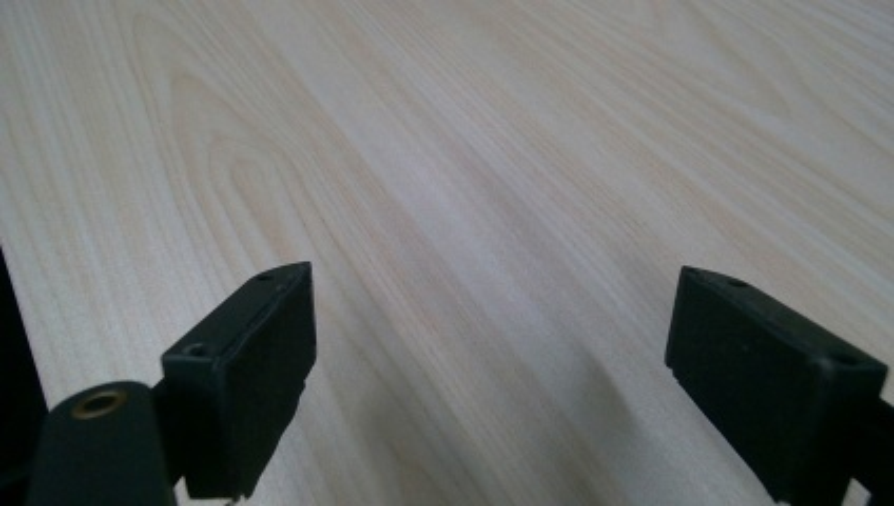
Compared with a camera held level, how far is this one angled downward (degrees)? 64
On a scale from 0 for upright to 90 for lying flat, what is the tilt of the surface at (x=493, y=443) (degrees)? 90
